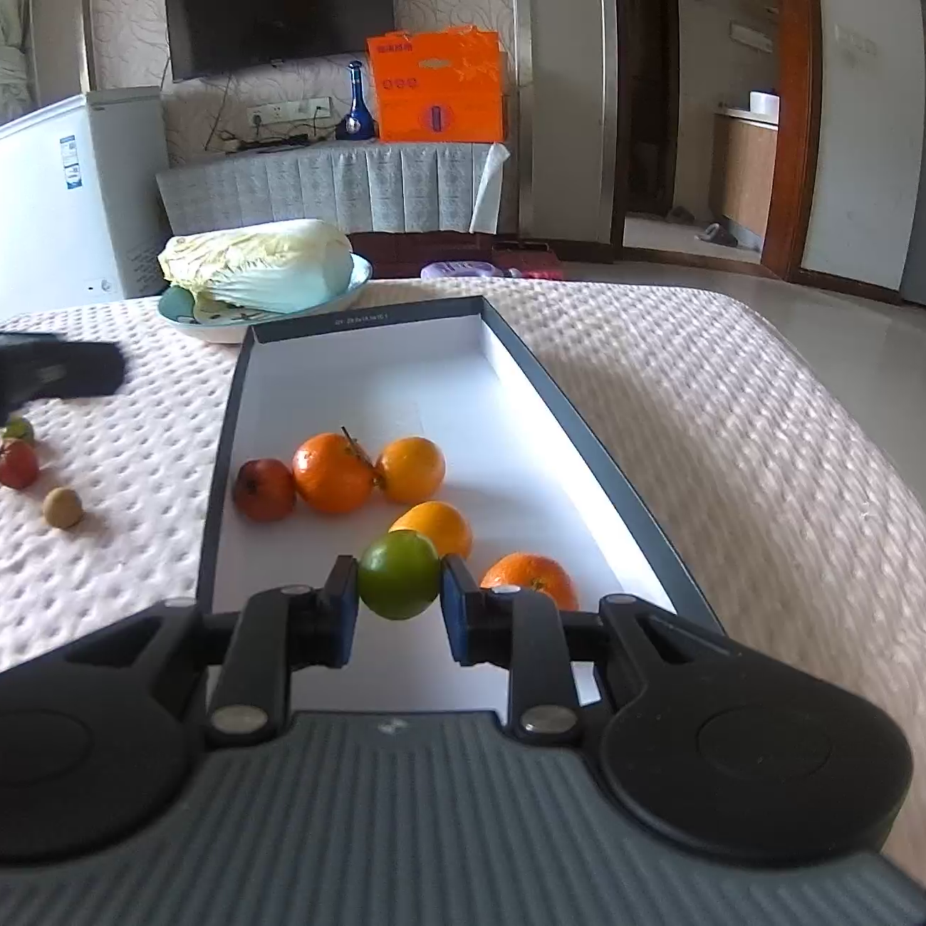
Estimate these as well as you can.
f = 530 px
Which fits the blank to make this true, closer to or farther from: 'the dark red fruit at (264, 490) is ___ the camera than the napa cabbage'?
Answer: Closer to
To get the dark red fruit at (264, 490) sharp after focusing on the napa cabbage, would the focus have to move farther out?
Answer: No
